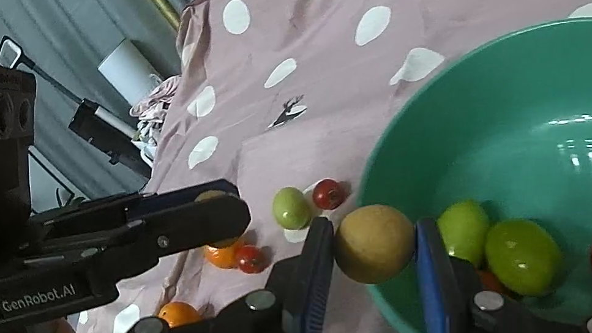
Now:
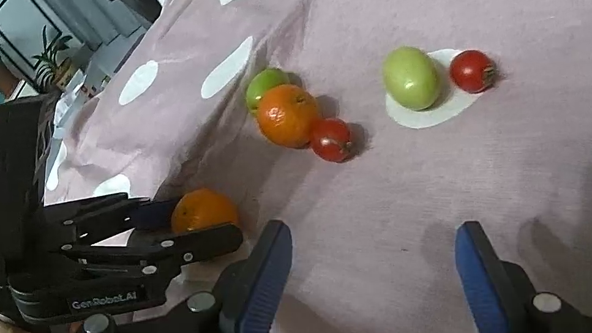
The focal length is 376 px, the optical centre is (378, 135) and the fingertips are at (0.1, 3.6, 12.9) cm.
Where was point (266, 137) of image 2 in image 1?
[213, 264]
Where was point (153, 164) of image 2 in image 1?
[151, 293]
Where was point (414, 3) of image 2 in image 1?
[301, 150]
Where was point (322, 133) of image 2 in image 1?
[241, 256]
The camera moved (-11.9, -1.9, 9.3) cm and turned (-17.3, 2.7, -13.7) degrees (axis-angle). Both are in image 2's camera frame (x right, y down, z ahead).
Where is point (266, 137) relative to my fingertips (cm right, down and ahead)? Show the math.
Same point in image 1: (213, 264)
Lens distortion: too large to triangulate
Depth by eye ≈ 25.1 cm
Right of the camera ≈ -7.7 cm
Down from the camera ≈ 0.1 cm
Offset = (right, down, depth) - fingertips = (-7.7, 0.1, 25.1) - (0.1, 3.6, 12.9) = (-7.8, -3.5, 12.2) cm
Between the fingers? no
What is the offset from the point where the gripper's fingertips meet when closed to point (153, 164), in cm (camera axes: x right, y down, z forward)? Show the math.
Same point in image 1: (151, 293)
Lens distortion: too large to triangulate
Depth by eye ≈ 28.8 cm
Right of the camera ≈ -19.8 cm
Down from the camera ≈ 2.6 cm
Offset = (right, down, depth) - fingertips = (-19.8, 2.6, 28.8) - (0.1, 3.6, 12.9) = (-19.9, -1.0, 15.9) cm
Between the fingers? no
